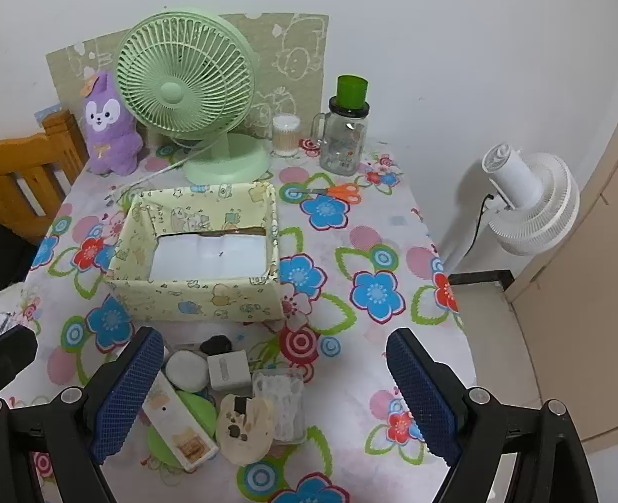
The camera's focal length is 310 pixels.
(1) the camera and point x=445, y=374 more than 17 centimeters apart? True or false?
Solution: False.
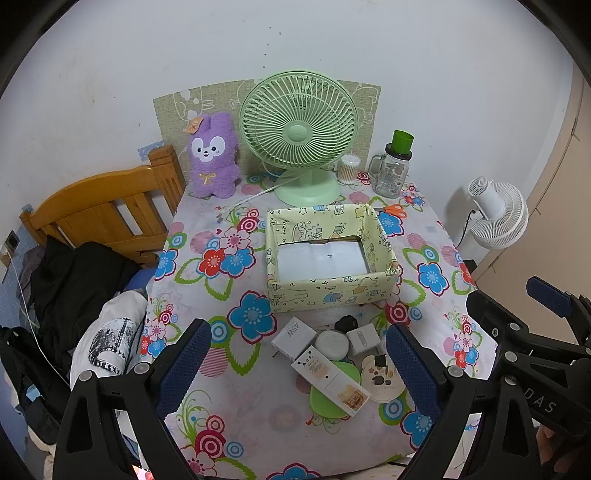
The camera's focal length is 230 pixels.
(2) the camera and point x=370, y=408 more than 58 centimeters apart? True or false?
Solution: False.
